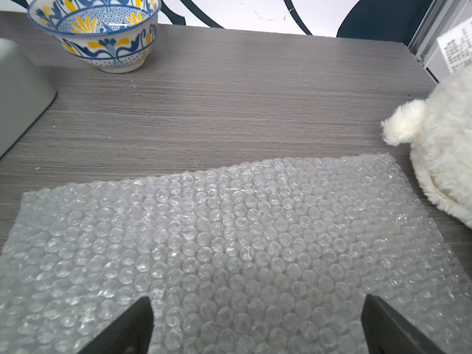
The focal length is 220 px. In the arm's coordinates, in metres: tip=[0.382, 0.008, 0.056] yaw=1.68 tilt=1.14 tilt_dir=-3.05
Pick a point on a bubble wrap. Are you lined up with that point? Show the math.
Bubble wrap: pixel (255, 249)
Spot straight below the gripper: (263, 320)
Offset right in the picture ≈ -0.006 m
Offset up in the picture ≈ 0.037 m
Picture right, in the arm's axes = (cos(yaw), sin(yaw)) = (cos(1.68), sin(1.68)) = (-0.109, 0.994)
Picture up, in the arm's axes = (-sin(yaw), cos(yaw)) = (-0.994, -0.109)
Move = offset right × picture right + offset up × picture up = -0.006 × (-0.109, 0.994) + 0.037 × (-0.994, -0.109) = (-0.036, -0.010) m
Goal = tip + move = (0.382, 0.008) + (-0.036, -0.010) = (0.346, -0.002) m
Length of the move = √((-0.036)² + (-0.010)²) = 0.037 m
Lined up (within 0.02 m)? 0.037 ≥ 0.02, so no
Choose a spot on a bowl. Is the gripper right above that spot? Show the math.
Bowl: pixel (101, 20)
Spot straight below the gripper: (263, 320)
Offset right in the picture ≈ -0.209 m
Offset up in the picture ≈ 0.298 m
Picture right, in the arm's axes = (cos(yaw), sin(yaw)) = (cos(1.68), sin(1.68)) = (-0.109, 0.994)
Picture up, in the arm's axes = (-sin(yaw), cos(yaw)) = (-0.994, -0.109)
Move = offset right × picture right + offset up × picture up = -0.209 × (-0.109, 0.994) + 0.298 × (-0.994, -0.109) = (-0.273, -0.240) m
Goal = tip + move = (0.382, 0.008) + (-0.273, -0.240) = (0.109, -0.232) m
Length of the move = √((-0.273)² + (-0.240)²) = 0.363 m
Lined up (within 0.02 m)? 0.363 ≥ 0.02, so no
